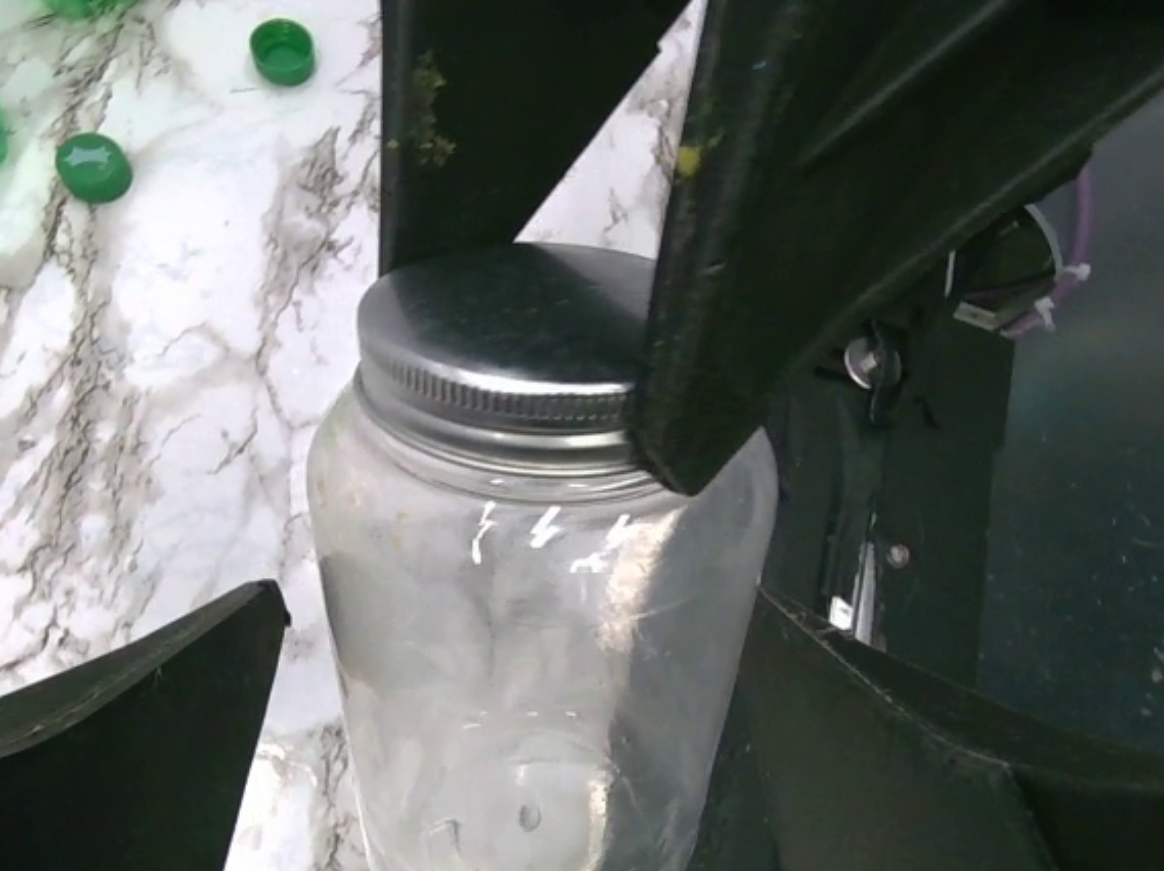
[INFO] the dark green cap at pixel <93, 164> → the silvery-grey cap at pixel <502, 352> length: 35.4 centimeters.
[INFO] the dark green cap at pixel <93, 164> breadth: 3.0 centimeters.
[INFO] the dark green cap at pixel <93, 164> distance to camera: 35.7 centimeters.
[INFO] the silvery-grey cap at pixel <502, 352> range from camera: 9.4 centimeters.
